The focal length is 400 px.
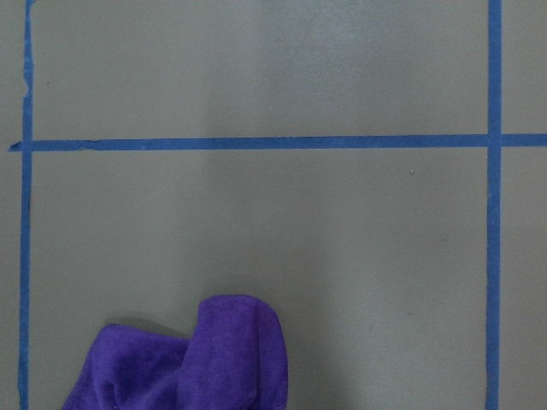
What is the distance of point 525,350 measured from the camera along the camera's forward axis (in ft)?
0.99

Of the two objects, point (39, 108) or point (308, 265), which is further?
point (39, 108)

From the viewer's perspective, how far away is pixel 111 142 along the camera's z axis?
0.35 m

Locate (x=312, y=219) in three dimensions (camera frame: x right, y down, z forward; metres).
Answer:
(0.031, 0.013, 0.324)

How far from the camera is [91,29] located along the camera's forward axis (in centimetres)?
34.8

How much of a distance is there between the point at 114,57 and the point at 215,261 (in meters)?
0.20

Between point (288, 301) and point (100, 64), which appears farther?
point (100, 64)

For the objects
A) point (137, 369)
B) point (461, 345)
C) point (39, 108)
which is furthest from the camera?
point (39, 108)

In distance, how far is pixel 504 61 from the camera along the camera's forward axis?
11.99 inches

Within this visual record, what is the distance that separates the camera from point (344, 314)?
32.0cm

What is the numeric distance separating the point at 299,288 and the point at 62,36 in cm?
30.5

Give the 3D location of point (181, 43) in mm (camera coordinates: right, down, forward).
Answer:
(-79, -137, 338)

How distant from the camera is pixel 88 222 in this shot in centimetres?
34.9

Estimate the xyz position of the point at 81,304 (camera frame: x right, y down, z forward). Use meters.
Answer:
(-0.171, 0.089, 0.350)

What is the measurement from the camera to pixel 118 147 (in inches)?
13.59

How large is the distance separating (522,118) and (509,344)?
0.17m

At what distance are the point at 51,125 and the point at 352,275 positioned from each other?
11.59 inches

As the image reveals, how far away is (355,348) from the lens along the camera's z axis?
0.32 m

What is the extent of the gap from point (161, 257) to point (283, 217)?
11.2cm

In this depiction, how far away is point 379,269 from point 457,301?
6.4 cm

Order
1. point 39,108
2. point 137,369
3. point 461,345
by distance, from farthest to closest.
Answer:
1. point 39,108
2. point 137,369
3. point 461,345

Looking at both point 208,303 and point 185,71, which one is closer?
point 208,303

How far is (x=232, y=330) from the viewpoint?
0.29 meters
